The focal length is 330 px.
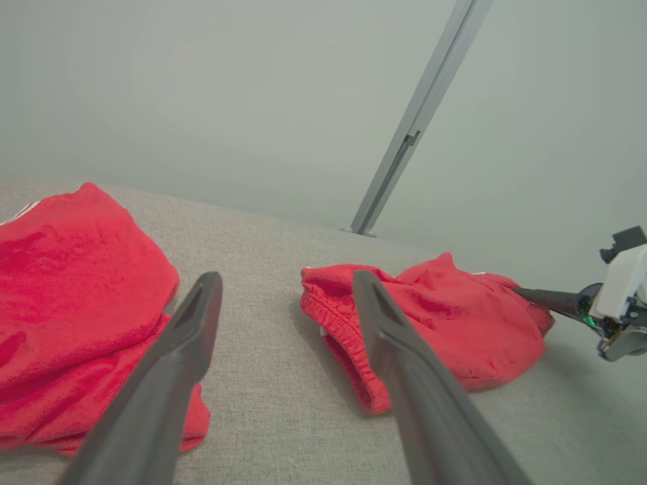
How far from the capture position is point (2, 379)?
4.88 inches

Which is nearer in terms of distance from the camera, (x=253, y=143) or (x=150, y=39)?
(x=150, y=39)

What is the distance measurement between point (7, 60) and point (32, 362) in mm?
622

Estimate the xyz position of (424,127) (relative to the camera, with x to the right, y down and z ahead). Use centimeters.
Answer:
(21.9, -25.0, 74.4)

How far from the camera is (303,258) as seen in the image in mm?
375

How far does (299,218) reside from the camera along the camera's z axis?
0.773 metres

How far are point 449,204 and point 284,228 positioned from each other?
0.578 metres

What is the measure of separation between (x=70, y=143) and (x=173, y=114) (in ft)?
0.647

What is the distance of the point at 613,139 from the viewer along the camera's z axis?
0.866 meters

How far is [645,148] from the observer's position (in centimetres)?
90.1

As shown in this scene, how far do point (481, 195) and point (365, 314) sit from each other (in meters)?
0.888

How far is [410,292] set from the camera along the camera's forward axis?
1.026ft

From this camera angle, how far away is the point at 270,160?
26.91 inches

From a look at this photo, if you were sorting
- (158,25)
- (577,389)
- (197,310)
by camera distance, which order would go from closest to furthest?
1. (197,310)
2. (577,389)
3. (158,25)

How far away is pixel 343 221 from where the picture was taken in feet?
2.652

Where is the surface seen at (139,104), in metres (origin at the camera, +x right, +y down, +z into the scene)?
(-0.329, -0.249, 0.565)

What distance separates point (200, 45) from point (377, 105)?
0.350 meters

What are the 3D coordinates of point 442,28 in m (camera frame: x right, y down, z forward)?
(0.223, -0.403, 0.644)

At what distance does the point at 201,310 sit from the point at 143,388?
0.026m

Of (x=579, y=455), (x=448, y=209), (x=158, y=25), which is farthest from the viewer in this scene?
(x=448, y=209)

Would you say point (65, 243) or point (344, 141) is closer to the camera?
point (65, 243)

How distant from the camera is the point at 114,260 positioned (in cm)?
21.5
